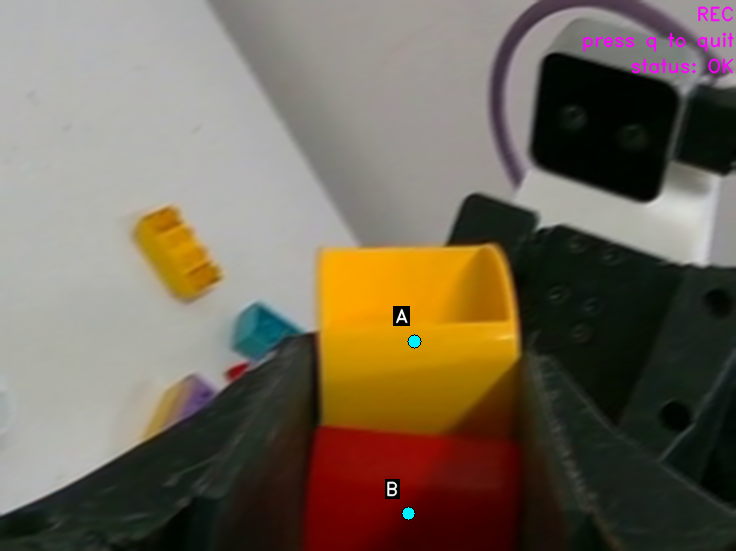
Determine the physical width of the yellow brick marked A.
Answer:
3.1 cm
